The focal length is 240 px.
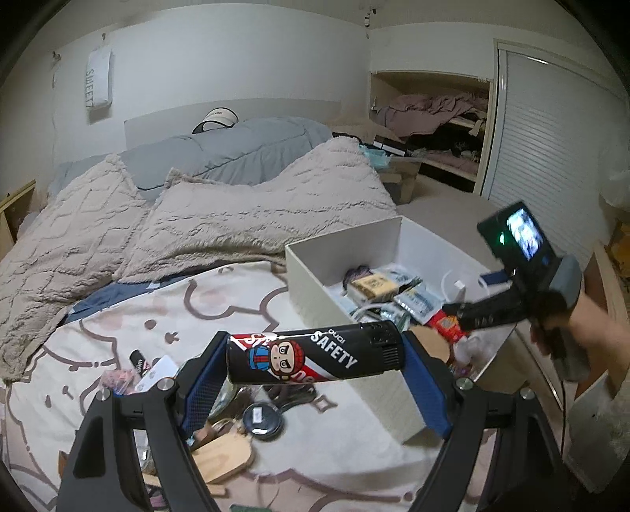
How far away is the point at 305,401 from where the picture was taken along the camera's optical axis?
0.279 meters

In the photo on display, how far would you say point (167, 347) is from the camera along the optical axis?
12.83 inches

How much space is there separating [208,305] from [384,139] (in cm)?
74.4

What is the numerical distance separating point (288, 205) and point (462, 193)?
3.008 feet

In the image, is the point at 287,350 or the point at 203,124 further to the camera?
the point at 203,124

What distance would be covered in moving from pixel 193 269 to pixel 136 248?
0.178 m

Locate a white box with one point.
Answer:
(338, 291)

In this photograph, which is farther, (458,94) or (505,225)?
(458,94)

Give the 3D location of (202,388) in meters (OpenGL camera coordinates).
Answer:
(-0.041, -0.043, -0.076)

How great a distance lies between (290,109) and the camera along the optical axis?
1058 millimetres

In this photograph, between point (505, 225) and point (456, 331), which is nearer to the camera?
point (505, 225)

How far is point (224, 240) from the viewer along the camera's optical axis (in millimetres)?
454

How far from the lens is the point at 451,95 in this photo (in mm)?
934

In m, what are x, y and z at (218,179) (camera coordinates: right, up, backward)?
(-0.319, 0.312, -0.737)

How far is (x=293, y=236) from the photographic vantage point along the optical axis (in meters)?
0.477

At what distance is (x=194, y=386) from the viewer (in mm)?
72

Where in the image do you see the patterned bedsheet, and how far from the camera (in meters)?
(165,310), 0.374 meters

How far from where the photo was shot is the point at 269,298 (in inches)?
16.74

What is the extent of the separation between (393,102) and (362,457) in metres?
1.583
